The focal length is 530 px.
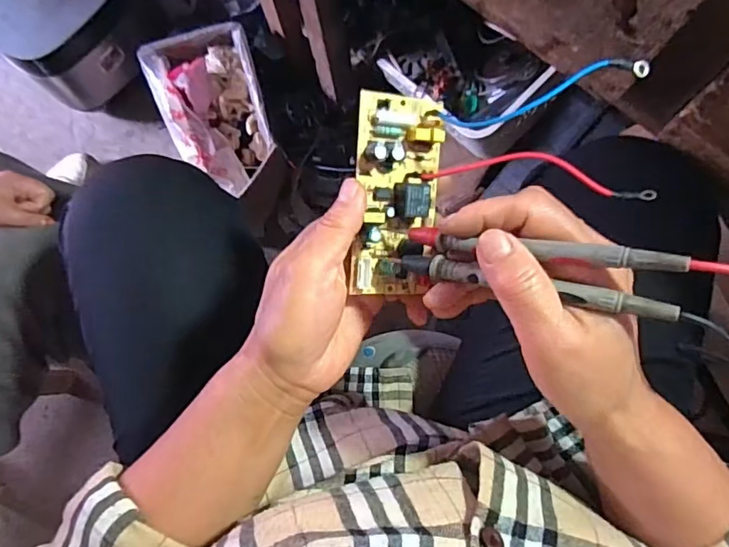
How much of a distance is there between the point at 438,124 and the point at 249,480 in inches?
8.91

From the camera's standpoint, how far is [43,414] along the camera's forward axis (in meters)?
1.014

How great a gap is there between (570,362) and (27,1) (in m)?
1.084

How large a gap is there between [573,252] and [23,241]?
2.039ft

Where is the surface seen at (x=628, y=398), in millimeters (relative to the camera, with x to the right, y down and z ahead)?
(126, 59, 251)

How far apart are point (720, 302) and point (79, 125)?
1.185m

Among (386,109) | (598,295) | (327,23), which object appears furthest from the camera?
(327,23)

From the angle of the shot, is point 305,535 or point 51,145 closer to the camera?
point 305,535

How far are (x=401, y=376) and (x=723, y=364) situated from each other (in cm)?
33.9

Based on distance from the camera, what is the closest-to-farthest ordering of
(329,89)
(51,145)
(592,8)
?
(592,8) < (329,89) < (51,145)

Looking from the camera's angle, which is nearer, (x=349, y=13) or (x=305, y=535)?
(x=305, y=535)

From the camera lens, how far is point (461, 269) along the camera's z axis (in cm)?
26.4

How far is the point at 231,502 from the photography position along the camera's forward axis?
299 millimetres

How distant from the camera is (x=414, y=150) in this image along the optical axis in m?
0.300

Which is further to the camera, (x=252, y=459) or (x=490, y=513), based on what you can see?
(x=252, y=459)

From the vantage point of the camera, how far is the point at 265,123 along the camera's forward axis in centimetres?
90.5

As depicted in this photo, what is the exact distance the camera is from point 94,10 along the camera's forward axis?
93.1cm

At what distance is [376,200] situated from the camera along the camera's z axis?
0.297 metres

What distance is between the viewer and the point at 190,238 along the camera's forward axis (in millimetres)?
431

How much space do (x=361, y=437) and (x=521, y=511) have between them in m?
0.145

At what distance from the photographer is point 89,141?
1.118 metres

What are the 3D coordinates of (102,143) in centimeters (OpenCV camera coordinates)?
(-55.5, -27.6, 111.8)

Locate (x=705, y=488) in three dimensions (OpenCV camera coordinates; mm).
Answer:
(174, 109, 269)
